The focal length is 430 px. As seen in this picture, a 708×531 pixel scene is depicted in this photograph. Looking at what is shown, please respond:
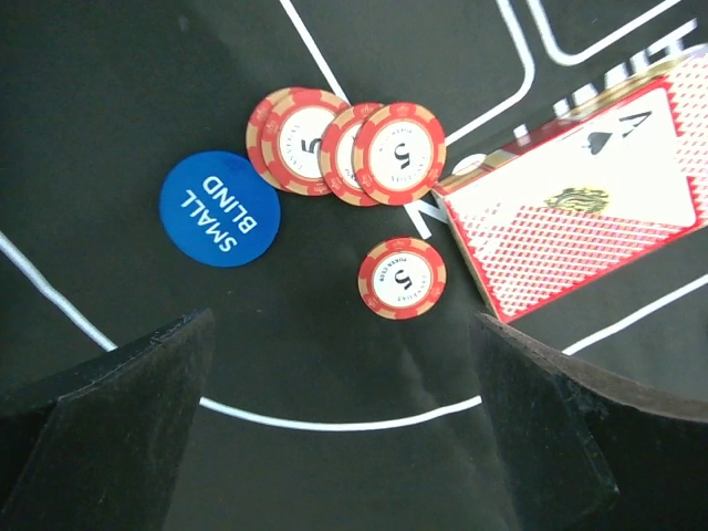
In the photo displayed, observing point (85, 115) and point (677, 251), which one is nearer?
point (85, 115)

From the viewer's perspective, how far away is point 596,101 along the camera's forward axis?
16.8cm

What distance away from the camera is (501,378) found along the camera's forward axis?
0.12 m

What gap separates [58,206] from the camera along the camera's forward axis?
0.584 ft

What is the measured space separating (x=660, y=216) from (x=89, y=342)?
0.26m

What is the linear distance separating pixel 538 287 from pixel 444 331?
0.05 metres

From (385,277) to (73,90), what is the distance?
14.4 centimetres

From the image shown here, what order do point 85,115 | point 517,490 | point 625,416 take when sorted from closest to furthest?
point 625,416 → point 517,490 → point 85,115

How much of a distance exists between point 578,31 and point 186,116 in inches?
6.10

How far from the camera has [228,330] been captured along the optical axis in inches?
8.03

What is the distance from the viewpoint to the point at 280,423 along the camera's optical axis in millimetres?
226

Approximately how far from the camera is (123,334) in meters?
0.20

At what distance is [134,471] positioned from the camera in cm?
9.7

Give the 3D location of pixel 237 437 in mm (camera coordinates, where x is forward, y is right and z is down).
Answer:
(228, -57, 89)

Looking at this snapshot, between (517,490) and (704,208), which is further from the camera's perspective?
(704,208)

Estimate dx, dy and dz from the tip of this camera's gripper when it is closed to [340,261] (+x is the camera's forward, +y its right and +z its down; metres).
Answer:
(0.045, -0.001, -0.021)

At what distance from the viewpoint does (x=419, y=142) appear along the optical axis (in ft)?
0.56

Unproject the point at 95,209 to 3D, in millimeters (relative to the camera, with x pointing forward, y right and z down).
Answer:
(179, -104, -25)

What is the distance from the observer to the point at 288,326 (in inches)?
8.08

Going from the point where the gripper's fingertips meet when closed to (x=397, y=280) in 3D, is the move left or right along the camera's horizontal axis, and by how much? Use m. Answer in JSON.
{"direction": "right", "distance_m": 0.025}

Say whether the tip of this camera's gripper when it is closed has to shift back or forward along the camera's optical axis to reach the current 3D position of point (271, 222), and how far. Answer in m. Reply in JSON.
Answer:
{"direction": "forward", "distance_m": 0.033}

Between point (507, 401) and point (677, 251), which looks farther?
point (677, 251)

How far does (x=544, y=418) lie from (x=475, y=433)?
156 millimetres

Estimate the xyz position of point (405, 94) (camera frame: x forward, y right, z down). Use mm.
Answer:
(170, 23, -68)

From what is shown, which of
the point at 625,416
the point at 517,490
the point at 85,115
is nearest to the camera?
the point at 625,416

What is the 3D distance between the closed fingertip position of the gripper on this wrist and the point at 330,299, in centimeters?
5.2

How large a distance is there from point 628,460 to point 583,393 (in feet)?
0.05
